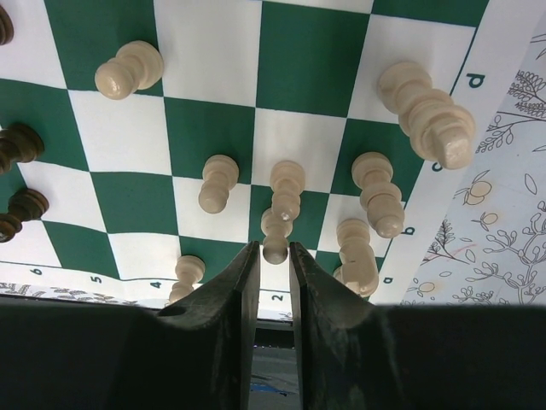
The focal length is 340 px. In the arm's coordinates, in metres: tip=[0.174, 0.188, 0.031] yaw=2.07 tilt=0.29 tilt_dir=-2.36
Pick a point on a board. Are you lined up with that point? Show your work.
Board: at (268, 81)
Where the gripper would land: (272, 252)
Offset right in the picture ≈ -0.002 m
Offset up in the picture ≈ 0.069 m
Picture right, in the arm's axes = (cos(yaw), sin(yaw)) = (cos(2.07), sin(2.07)) = (-0.479, 0.878)
Picture up, in the arm's axes = (-sin(yaw), cos(yaw)) = (-0.878, -0.479)
Move = offset right · picture right + offset up · picture up = -0.002 · (-0.479, 0.878) + 0.069 · (-0.878, -0.479) = (-0.060, -0.035) m
Goal = tip + move = (0.174, 0.188) + (-0.060, -0.035) = (0.114, 0.153) m
Length of the move = √((-0.060)² + (-0.035)²) = 0.069 m
Lined up (within 0.02 m)? 0.069 ≥ 0.02, so no
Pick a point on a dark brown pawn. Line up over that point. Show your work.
Dark brown pawn: at (21, 145)
Where the gripper would land: (272, 252)
Offset right in the picture ≈ -0.105 m
Offset up in the picture ≈ 0.045 m
Picture right, in the arm's axes = (cos(yaw), sin(yaw)) = (cos(2.07), sin(2.07)) = (-0.479, 0.878)
Picture up, in the arm's axes = (-sin(yaw), cos(yaw)) = (-0.878, -0.479)
Move = offset right · picture right + offset up · picture up = -0.105 · (-0.479, 0.878) + 0.045 · (-0.878, -0.479) = (0.011, -0.114) m
Goal = tip + move = (0.174, 0.188) + (0.011, -0.114) = (0.185, 0.074) m
Length of the move = √(0.011² + (-0.114)²) = 0.115 m
Lined up already (within 0.02 m)? 0.115 ≥ 0.02, so no
